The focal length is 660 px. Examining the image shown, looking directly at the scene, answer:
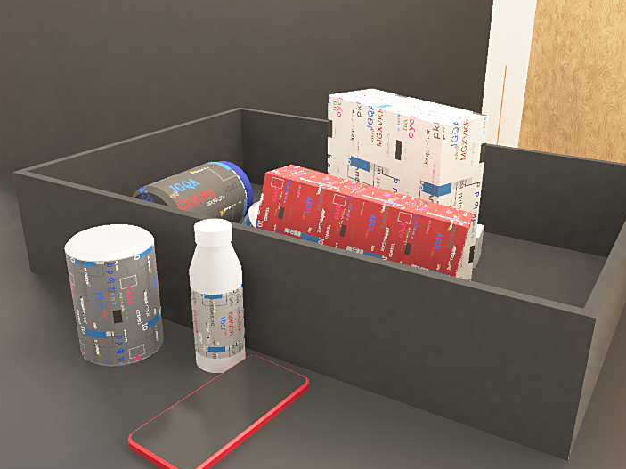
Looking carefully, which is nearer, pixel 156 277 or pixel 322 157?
pixel 156 277

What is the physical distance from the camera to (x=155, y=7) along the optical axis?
1.098 metres

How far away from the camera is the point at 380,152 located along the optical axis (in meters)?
0.711

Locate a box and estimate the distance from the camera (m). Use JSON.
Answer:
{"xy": [362, 219], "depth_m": 0.574}

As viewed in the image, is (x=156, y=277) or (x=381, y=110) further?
(x=381, y=110)

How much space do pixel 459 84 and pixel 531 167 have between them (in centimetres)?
50.4

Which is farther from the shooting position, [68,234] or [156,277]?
[68,234]

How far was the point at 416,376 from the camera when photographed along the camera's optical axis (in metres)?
0.525

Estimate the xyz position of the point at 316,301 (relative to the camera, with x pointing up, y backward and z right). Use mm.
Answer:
(-56, -554, 3)

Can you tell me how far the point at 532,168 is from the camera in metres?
0.814

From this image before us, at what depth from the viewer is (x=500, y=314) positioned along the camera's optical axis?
1.533 ft

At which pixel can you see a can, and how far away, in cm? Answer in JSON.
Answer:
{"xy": [115, 294], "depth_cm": 55.9}

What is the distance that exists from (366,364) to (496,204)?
0.391 metres

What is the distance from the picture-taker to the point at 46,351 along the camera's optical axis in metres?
0.613

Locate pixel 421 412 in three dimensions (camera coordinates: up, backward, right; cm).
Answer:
(-14.4, -53.0, 8.8)

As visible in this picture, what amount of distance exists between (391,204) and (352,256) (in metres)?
0.077

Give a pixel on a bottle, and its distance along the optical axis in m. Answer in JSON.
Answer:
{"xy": [216, 298], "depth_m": 0.553}

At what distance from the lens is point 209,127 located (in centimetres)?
96.9

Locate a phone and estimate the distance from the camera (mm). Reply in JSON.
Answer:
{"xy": [217, 416], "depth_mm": 513}

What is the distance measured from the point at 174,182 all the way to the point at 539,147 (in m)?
0.809

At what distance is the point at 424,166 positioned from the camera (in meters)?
0.663
